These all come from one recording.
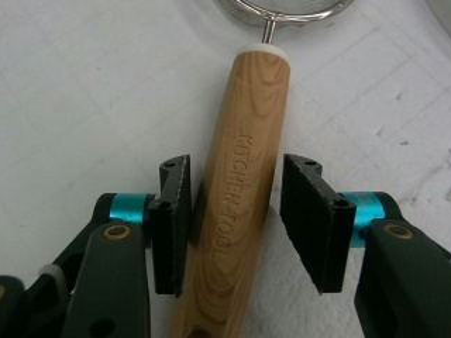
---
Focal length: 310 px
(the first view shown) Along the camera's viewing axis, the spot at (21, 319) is 4.4cm out.
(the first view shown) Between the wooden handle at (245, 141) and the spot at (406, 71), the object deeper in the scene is the spot at (406, 71).
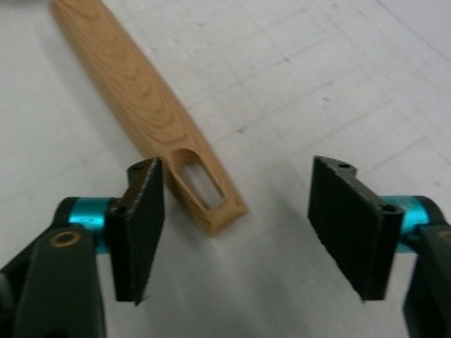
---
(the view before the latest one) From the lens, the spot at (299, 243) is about 8.2cm away.
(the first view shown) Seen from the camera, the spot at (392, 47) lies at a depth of 13.3cm.
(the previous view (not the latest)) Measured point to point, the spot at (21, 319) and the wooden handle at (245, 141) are 7.0cm apart.
